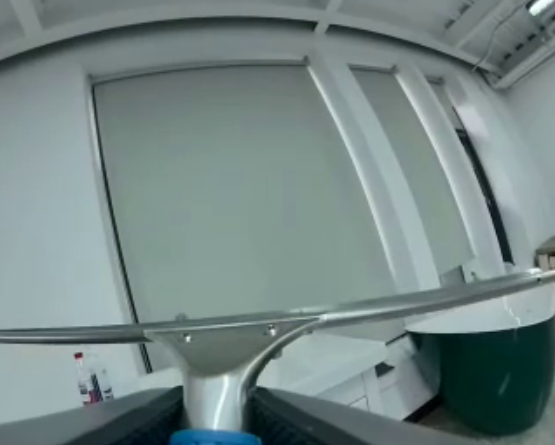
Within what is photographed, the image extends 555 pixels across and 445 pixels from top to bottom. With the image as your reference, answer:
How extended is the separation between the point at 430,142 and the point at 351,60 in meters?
1.002

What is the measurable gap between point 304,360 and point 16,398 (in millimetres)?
1266

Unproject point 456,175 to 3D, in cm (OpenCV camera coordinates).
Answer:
(160.1, -44.4, 225.5)

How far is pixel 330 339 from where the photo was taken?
100.7 centimetres

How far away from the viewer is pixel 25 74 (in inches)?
42.16

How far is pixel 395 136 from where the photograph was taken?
7.154ft

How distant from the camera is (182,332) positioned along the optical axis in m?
0.112

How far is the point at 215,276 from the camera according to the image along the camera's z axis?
1301 mm

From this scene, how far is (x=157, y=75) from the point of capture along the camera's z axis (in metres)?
1.555

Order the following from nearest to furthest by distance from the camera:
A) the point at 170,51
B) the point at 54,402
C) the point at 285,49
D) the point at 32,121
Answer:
the point at 54,402 < the point at 32,121 < the point at 170,51 < the point at 285,49

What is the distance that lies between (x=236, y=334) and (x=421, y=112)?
2910 millimetres

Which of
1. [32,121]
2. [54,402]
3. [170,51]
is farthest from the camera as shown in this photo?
[170,51]

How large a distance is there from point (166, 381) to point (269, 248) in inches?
33.77

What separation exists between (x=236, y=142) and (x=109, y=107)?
826 mm

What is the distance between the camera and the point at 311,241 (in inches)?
61.98

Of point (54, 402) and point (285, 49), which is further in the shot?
point (285, 49)

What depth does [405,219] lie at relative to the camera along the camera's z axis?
168.4cm

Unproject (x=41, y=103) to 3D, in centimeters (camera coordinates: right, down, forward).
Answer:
(-125.7, -72.5, 106.1)

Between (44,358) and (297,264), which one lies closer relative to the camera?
(44,358)

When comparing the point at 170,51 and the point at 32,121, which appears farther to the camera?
the point at 170,51

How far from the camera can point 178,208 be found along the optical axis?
1.336m

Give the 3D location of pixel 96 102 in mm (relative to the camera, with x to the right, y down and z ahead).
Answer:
(-1076, -798, 1352)

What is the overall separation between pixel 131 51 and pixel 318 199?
4.949ft
